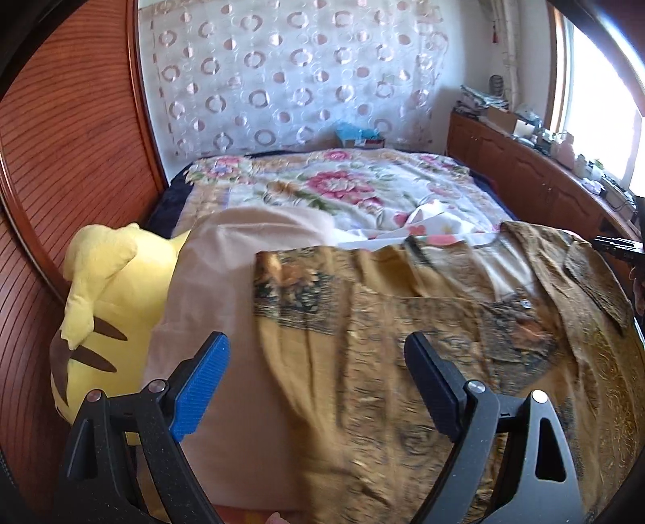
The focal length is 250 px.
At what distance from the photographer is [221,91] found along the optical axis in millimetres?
1302

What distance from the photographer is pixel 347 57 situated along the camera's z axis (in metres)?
1.24

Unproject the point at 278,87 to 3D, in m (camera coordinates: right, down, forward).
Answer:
(-0.261, -1.265, 1.357)

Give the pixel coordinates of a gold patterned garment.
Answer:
[403, 343]

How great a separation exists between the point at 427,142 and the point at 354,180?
1.30 meters

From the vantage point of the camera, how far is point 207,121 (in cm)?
144.0

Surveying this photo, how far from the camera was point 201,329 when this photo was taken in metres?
0.15

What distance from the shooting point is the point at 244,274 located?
0.578ft

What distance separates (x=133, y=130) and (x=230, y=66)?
103.0 centimetres

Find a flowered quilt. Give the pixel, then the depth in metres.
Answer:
[331,186], 0.904 metres

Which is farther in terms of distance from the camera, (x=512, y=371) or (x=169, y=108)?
(x=169, y=108)

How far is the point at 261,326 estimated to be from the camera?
0.14 meters

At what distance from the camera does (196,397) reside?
0.07 metres

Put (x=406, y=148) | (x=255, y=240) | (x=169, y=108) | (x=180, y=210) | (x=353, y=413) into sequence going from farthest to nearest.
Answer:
(x=406, y=148) → (x=169, y=108) → (x=180, y=210) → (x=255, y=240) → (x=353, y=413)

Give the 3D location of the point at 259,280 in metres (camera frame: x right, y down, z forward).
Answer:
(-0.038, 0.006, 0.163)

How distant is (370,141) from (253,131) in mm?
840

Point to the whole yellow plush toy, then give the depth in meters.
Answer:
(105,306), 0.264 meters

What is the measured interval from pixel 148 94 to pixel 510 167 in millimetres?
2529

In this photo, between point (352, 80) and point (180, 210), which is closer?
point (180, 210)

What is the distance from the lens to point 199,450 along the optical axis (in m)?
0.11
